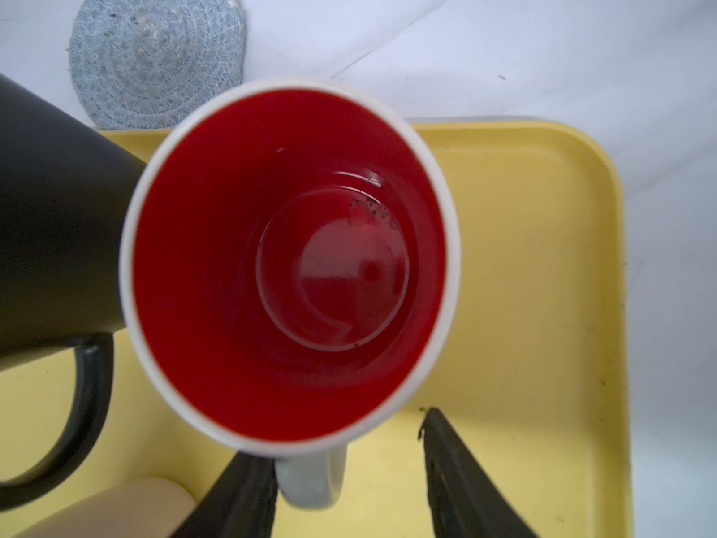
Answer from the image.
### Please report the distance between the lens and the spot at x=317, y=522.
[A] 15.0 centimeters
[B] 10.5 centimeters
A

### quick q: the spot at x=468, y=164 under 9.6 centimeters from the cam?
[A] Yes
[B] No
B

### What depth would a depth sensor at the camera report for the spot at x=100, y=201?
[A] 9.2 centimeters
[B] 13.5 centimeters
[C] 4.3 centimeters
[D] 6.3 centimeters
A

### Let me know the depth of the spot at x=145, y=426.
[A] 10.0 centimeters
[B] 15.9 centimeters
B

